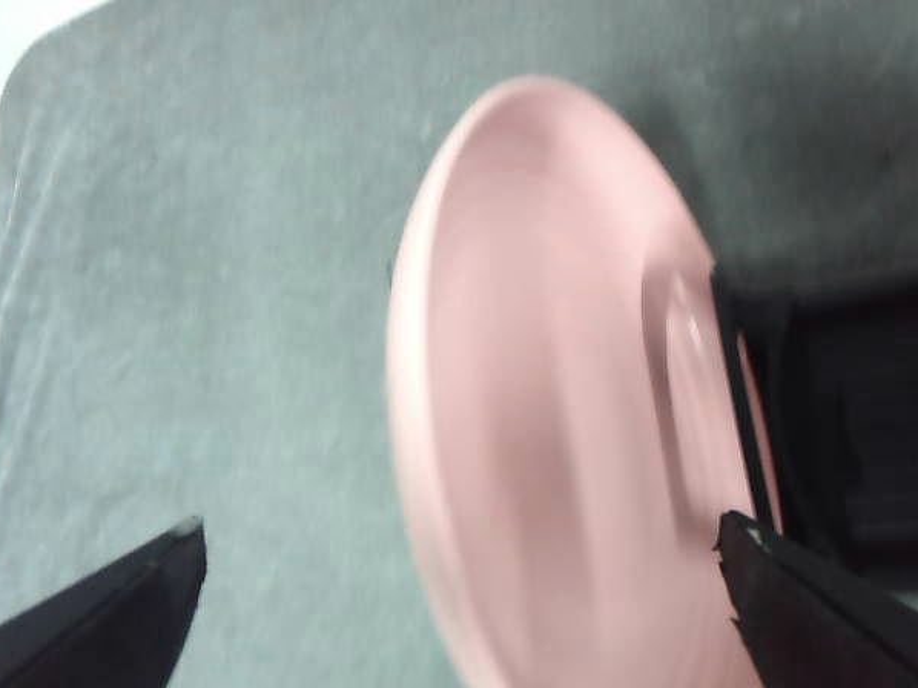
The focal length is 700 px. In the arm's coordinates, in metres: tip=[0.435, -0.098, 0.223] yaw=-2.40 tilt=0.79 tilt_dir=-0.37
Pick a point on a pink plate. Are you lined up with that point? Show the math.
Pink plate: pixel (570, 461)
Going straight down, the gripper lands at: (616, 569)
Offset right in the image ≈ -0.009 m
Offset up in the image ≈ 0.034 m
Image right, in the arm's axes = (cos(yaw), sin(yaw)) = (cos(-2.40), sin(-2.40)) = (-0.737, -0.675)
Image up, in the arm's axes = (-sin(yaw), cos(yaw)) = (0.675, -0.737)
Move = offset right · image right + offset up · image up = -0.009 · (-0.737, -0.675) + 0.034 · (0.675, -0.737) = (0.030, -0.019) m
Target = tip + move = (0.435, -0.098) + (0.030, -0.019) = (0.465, -0.117) m
Distance to move = √(0.030² + (-0.019)²) = 0.036 m
Lined up (within 0.02 m)? 0.036 ≥ 0.02, so no
